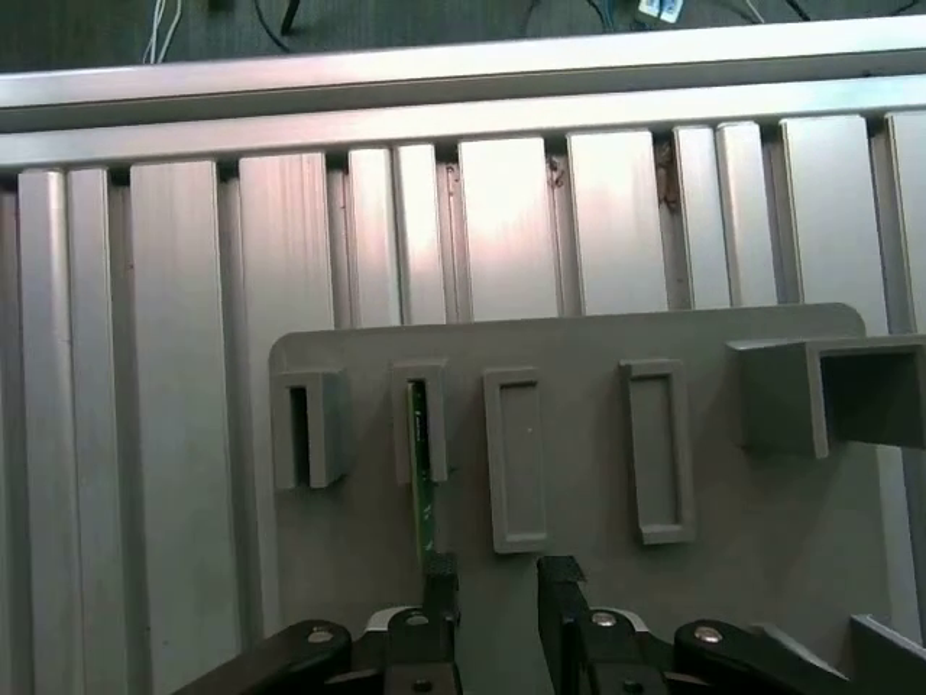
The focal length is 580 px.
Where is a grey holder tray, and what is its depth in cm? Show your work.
Position in the image: (724, 507)
Endpoints: (278, 520), (878, 487)
Apparent span = sqrt((878 - 278)^2 + (520 - 487)^2) = 601 px
Physical span ≈ 20.4 cm
Depth = focal length * physical span / apparent span = 580 * 20.4 / 601 = 19.7 cm
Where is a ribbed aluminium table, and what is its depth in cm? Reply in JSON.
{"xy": [146, 364], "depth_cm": 20.1}
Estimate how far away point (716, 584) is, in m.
0.19
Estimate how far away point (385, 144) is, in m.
0.21
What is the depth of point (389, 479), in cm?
19.1
